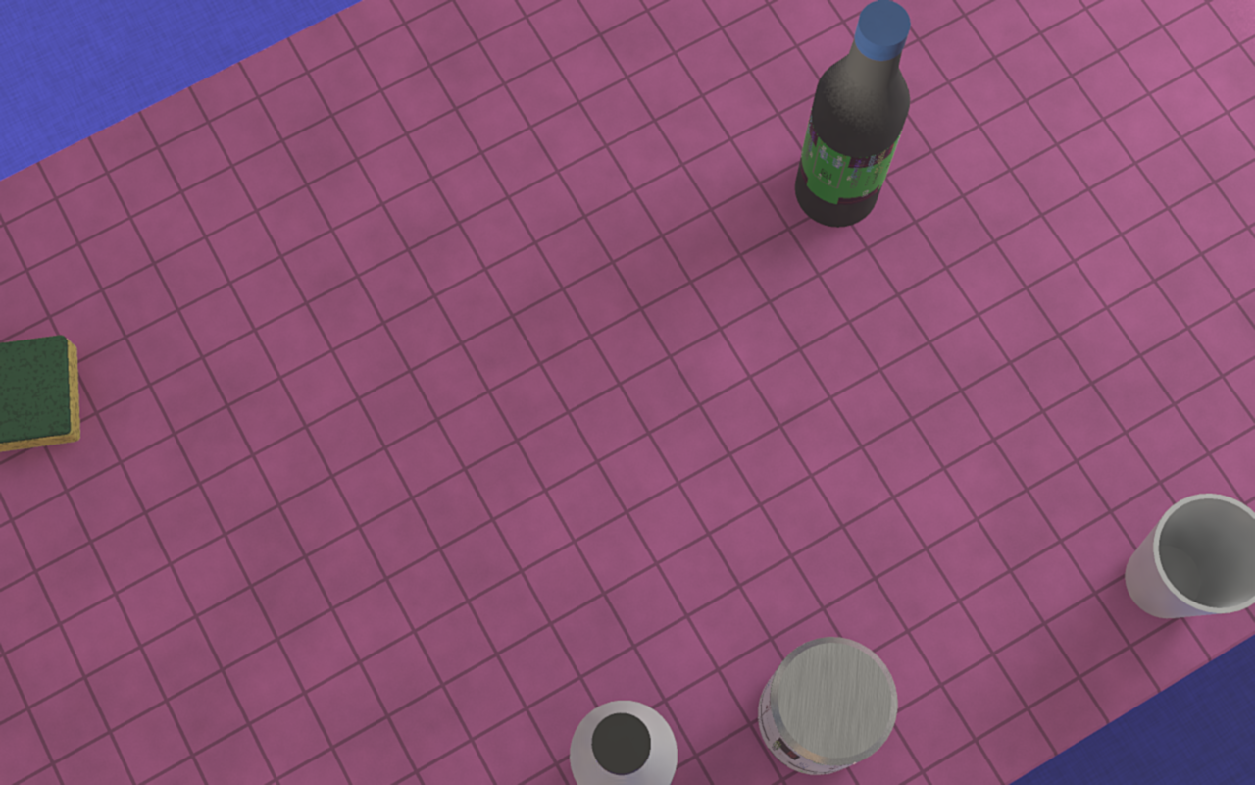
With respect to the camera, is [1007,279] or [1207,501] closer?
[1207,501]

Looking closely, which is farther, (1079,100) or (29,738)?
(1079,100)

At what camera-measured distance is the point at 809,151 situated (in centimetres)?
103.4

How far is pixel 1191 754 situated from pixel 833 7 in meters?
0.97

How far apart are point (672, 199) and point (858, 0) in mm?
212

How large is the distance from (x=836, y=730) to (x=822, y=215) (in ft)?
1.23

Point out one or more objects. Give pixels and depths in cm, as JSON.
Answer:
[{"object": "can", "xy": [828, 706], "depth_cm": 90.4}, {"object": "cup", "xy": [1196, 559], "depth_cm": 102.8}]

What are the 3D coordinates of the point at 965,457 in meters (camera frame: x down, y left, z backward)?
(0.044, -0.229, -1.058)

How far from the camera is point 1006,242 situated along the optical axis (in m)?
1.10

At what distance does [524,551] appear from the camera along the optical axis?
104.3 centimetres

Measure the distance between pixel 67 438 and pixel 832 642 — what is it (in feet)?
1.75

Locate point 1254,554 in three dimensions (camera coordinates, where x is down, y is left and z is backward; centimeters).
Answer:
(10.0, -38.6, -96.0)

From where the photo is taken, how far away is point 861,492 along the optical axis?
1.05 metres

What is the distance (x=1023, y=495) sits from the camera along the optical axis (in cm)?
105.1

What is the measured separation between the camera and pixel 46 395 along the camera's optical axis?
3.448 feet

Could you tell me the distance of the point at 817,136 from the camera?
1.00 meters

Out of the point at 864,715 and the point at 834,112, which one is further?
the point at 834,112

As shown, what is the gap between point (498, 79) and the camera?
1.14 meters
